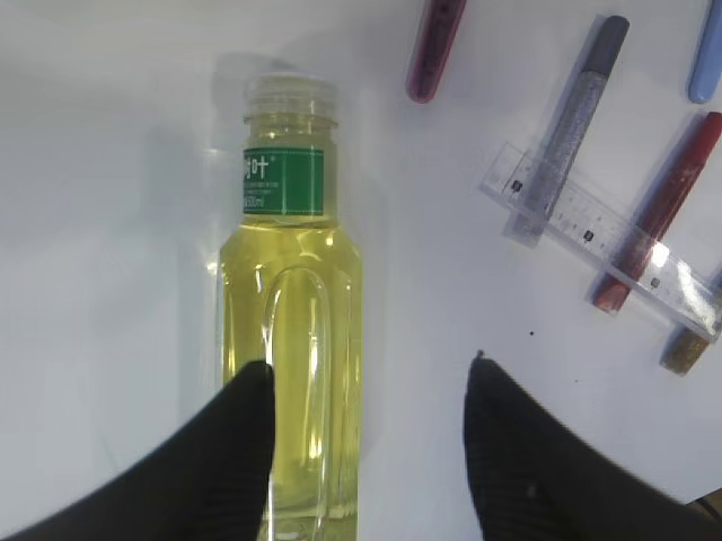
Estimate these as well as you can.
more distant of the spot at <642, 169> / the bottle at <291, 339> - The spot at <642, 169>.
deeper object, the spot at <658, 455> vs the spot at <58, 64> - The spot at <658, 455>.
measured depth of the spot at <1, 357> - 24.9 cm.
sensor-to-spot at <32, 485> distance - 25.6 cm.
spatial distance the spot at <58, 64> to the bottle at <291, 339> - 15.8 cm.
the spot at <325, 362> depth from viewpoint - 25.2 cm.
